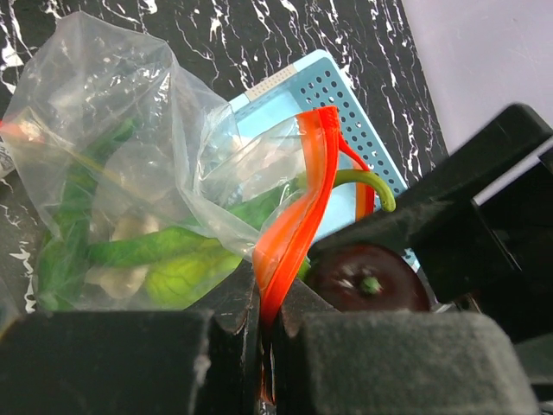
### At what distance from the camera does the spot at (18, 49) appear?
30 cm

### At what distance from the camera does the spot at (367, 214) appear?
17 cm

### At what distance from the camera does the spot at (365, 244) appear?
17 cm

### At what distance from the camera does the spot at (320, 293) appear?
15 cm

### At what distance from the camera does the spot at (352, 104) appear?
42 cm

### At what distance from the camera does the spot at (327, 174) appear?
10 cm

